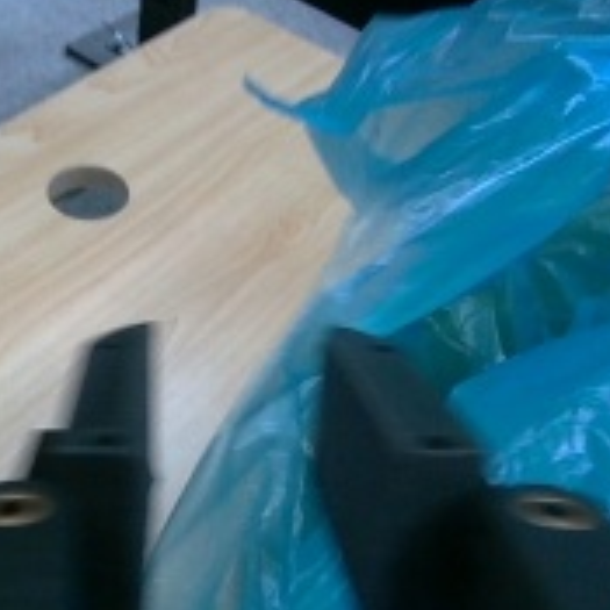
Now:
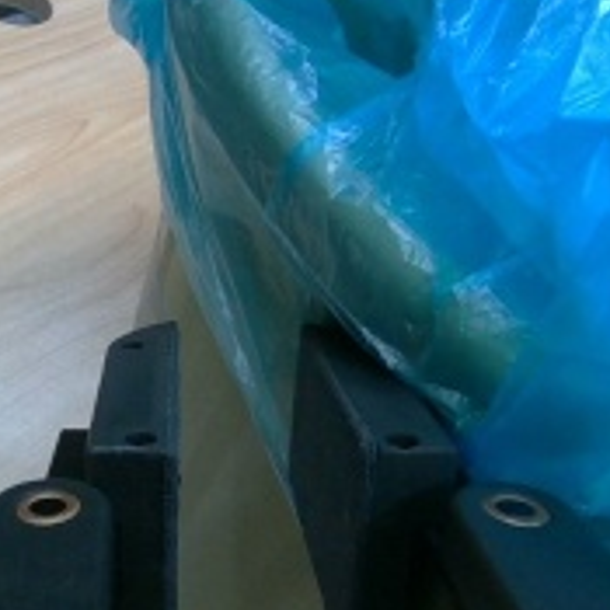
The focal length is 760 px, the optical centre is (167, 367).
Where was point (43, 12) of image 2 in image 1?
[120, 196]
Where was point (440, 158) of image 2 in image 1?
out of view
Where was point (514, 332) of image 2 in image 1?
out of view
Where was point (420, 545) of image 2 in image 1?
on the gripper
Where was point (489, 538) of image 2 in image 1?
on the gripper
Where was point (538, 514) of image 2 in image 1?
on the gripper
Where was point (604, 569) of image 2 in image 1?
on the gripper
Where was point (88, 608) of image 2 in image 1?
on the gripper
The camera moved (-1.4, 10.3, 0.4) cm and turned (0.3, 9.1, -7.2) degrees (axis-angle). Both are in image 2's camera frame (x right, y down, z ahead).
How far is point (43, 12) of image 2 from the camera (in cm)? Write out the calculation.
In image 1: (120, 196)
Lens distortion: small
Corrected for the turn = (120, 196) rotated by (-0.3, -9.1, 7.2) degrees = (19, 184)
Disparity in y = 184 - 12 = 172 px
Pixels from centre = 184 - 367 = -183 px
Depth = (focal length * move down - pixels from centre * move ahead) / disparity = (760 * 10.3 - (-183) * 0.4) / 172 = (7828 - (-73.2)) / 172 = 7901.2 / 172 = 45.9 cm
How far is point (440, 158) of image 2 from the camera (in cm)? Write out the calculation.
In image 1: out of view, so can't triangulate
Estimated depth ~ 9.0 cm
